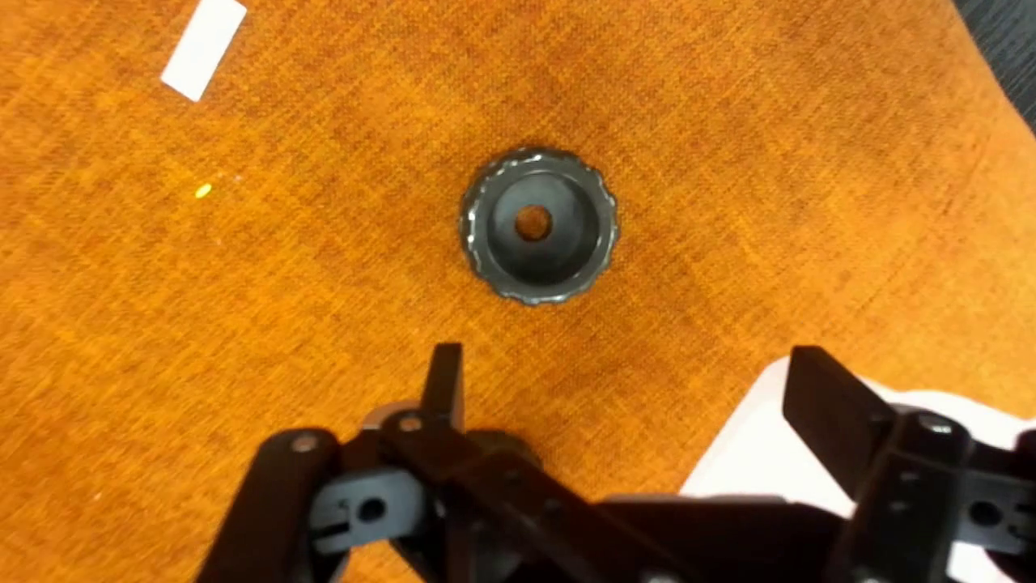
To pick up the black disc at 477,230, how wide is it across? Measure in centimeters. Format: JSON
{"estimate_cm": 6.2}

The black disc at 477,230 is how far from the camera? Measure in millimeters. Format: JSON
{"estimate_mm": 232}

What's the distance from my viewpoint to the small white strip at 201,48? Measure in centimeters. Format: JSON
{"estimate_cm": 21.1}

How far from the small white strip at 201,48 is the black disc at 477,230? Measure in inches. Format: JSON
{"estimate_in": 4.6}

